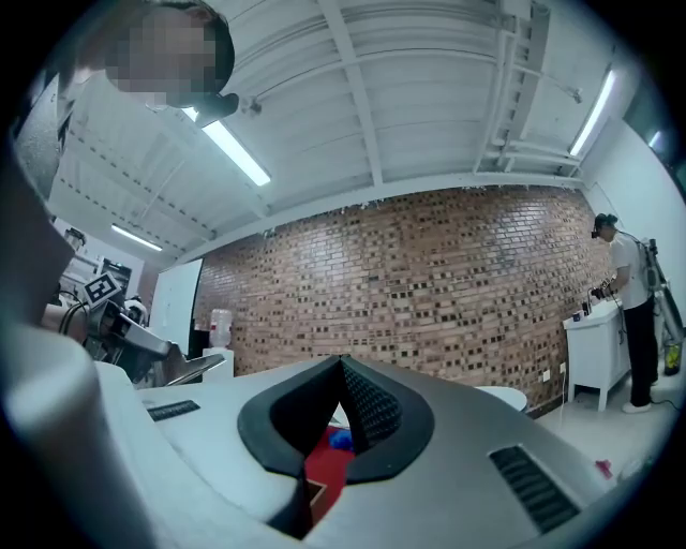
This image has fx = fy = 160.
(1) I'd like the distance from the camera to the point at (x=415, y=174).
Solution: 2.03 meters
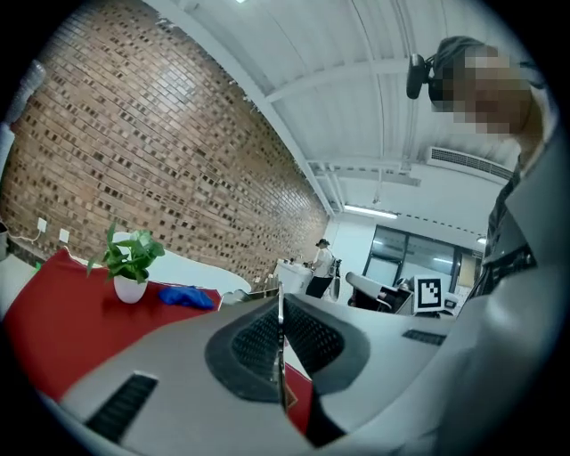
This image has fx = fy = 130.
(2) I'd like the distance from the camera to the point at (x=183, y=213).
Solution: 1.17 meters
